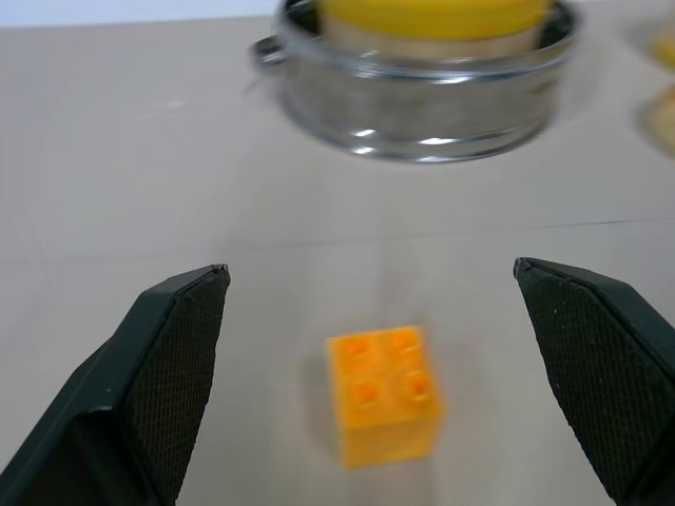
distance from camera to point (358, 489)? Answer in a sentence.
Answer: It's 0.141m away.
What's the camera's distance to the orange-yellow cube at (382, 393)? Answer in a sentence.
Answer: Its depth is about 0.131m.
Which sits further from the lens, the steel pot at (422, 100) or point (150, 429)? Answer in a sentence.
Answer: The steel pot at (422, 100) is more distant.
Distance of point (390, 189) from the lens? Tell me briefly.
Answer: Somewhere near 0.263m.
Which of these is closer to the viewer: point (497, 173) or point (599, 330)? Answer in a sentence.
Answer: Point (599, 330) sits closer.
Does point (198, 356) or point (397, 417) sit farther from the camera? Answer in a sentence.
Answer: My answer is point (397, 417).
